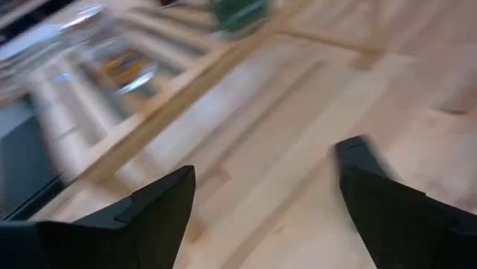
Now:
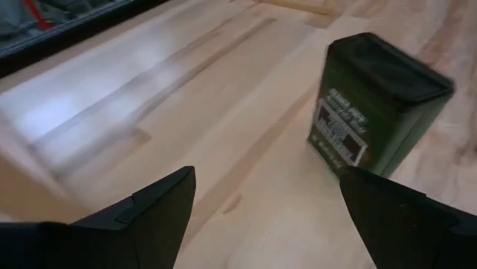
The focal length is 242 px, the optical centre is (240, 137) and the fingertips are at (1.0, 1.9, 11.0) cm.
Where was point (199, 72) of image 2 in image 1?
[261, 122]
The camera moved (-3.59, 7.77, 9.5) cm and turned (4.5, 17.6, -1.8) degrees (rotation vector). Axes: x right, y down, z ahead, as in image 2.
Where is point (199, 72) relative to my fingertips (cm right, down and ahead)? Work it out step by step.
Match in image 1: (261, 122)
Lens distortion: small
With the camera's turn undone = (261, 122) rotated by (-4.5, -17.6, 1.8) degrees = (186, 141)
Parallax in y = 141 - 72 = 69 px
Pixels from centre = 141 - 137 = 4 px
Depth = (focal length * move down - pixels from centre * move ahead) / parallax = (242 * 7.77 - 4 * 9.5) / 69 = (1880.34 - 38) / 69 = 1842.34 / 69 = 26.7 cm
Right of the camera = (x - centre x) * depth / focal length = (199 - 240) * 26.7 / 242 = -4.5 cm
Down from the camera = (y - centre y) * depth / focal length = (72 - 137) * 26.7 / 242 = -7.2 cm
Offset = (right, down, depth) - fingertips = (-4.5, -7.2, 26.7) - (1.0, 1.9, 11.0) = (-5.5, -9.1, 15.7) cm
Would the fingertips close on that exact spot? no
